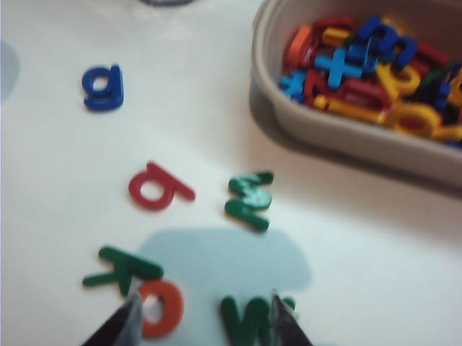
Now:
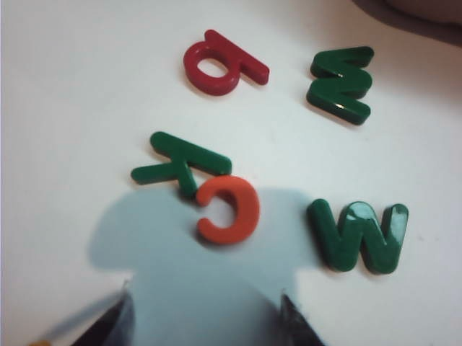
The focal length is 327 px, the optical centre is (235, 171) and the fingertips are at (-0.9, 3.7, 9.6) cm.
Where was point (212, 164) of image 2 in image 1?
[147, 271]
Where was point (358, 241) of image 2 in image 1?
[256, 330]
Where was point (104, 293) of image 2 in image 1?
out of view
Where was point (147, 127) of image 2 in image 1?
[98, 241]
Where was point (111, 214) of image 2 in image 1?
[65, 314]
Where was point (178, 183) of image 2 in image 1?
[120, 287]
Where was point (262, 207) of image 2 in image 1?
[186, 303]
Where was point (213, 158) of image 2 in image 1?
[148, 266]
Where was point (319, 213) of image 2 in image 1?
[227, 308]
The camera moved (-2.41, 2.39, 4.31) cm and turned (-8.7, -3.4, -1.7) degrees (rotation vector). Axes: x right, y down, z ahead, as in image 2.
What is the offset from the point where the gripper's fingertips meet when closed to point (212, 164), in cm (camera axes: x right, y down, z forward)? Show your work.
In image 1: (147, 271)
Lens distortion: small
With the camera's turn undone = (147, 271) rotated by (8.7, 3.4, 1.7) degrees = (168, 216)
Parallax in y = 216 - 164 = 52 px
Pixels from centre = 216 - 171 = 45 px
Depth = (focal length × move down - pixels from centre × move ahead) / parallax = (327 × 2.39 - 45 × 4.31) / 52 = (781.53 - 193.95) / 52 = 587.58 / 52 = 11.3 cm
Right of the camera = (x - centre x) × depth / focal length = (212 - 235) × 11.3 / 327 = -0.8 cm
Down from the camera = (y - centre y) × depth / focal length = (164 - 171) × 11.3 / 327 = -0.2 cm
From the fingertips = (right, down, depth) - fingertips = (-0.8, -0.2, 11.3) - (-0.9, 3.7, 9.6) = (0.1, -3.9, 1.7) cm
Would the fingertips close on that exact spot? no
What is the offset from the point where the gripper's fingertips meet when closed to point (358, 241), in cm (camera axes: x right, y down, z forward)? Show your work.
In image 1: (256, 330)
Lens distortion: small
With the camera's turn undone = (256, 330) rotated by (8.7, 3.4, 1.7) degrees = (270, 274)
Parallax in x = 270 - 358 = -88 px
Pixels from centre = 270 - 235 = 35 px
Depth = (focal length × move right - pixels from centre × move ahead) / parallax = (327 × (-2.41) - 35 × 4.31) / (-88) = (-788.07 - 150.85) / (-88) = -938.92 / (-88) = 10.7 cm
Right of the camera = (x - centre x) × depth / focal length = (358 - 235) × 10.7 / 327 = 4.0 cm
Down from the camera = (y - centre y) × depth / focal length = (241 - 171) × 10.7 / 327 = 2.3 cm
From the fingertips = (right, down, depth) - fingertips = (4.0, 2.3, 10.7) - (-0.9, 3.7, 9.6) = (4.9, -1.4, 1.1) cm
Would the fingertips close on that exact spot? no
